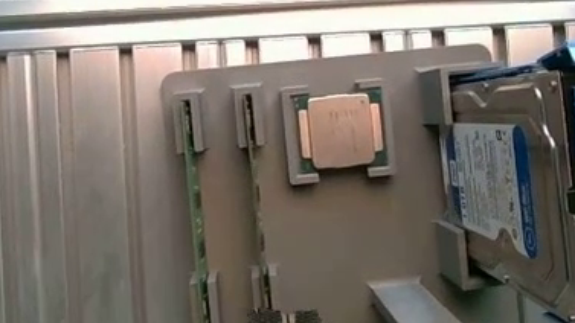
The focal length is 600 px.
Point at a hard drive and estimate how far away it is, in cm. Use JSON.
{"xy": [536, 180], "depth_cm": 25.2}
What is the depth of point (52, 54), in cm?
38.0
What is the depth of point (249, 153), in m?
0.348
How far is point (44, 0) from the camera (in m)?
0.381
